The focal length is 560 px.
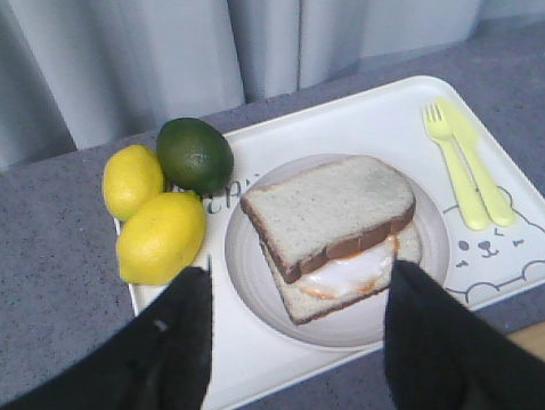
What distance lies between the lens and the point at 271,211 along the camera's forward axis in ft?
1.59

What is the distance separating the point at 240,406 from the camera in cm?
43.3

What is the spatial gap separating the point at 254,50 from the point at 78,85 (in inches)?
7.08

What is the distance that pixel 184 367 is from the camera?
95mm

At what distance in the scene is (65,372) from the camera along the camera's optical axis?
7.7 cm

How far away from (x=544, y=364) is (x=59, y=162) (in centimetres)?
57.6

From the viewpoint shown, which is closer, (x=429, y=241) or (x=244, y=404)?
(x=244, y=404)

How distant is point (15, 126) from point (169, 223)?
23.1cm

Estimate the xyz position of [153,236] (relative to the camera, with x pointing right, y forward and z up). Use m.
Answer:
(-0.096, 0.461, -0.026)

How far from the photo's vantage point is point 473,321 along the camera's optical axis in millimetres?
89

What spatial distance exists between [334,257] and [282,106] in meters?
0.22

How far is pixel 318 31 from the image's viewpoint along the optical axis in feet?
1.86

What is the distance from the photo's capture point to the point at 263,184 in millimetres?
525

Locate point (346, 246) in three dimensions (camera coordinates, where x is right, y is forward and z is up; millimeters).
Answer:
(59, 451, -33)

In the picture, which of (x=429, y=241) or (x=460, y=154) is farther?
(x=460, y=154)

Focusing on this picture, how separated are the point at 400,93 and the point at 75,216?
0.36 metres

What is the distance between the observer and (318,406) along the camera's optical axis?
17.19 inches

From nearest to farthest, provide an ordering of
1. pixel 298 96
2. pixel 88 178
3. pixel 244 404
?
1. pixel 244 404
2. pixel 88 178
3. pixel 298 96

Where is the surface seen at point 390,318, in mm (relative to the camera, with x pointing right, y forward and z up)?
(23, 112, -22)

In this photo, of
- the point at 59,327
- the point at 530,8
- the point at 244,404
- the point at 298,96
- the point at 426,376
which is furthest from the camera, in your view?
the point at 530,8

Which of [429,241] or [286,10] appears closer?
[429,241]

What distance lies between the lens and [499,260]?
0.49 m

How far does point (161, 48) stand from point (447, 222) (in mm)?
320
